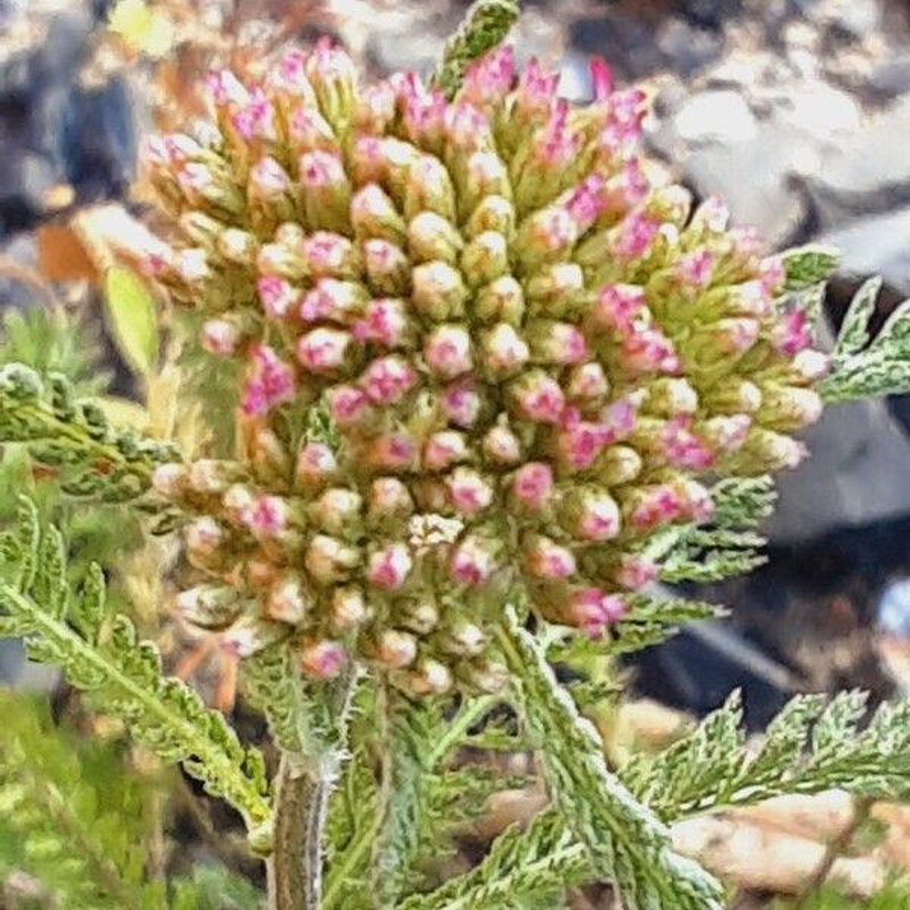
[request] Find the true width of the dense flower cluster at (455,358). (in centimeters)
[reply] 4.5 centimeters
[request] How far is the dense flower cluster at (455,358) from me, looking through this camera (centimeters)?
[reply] 19.1 centimeters
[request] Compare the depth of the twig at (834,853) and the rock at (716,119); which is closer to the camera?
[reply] the twig
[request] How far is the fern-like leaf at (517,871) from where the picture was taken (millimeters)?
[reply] 229 millimeters
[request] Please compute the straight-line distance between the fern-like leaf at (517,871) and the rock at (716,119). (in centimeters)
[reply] 18.3 centimeters
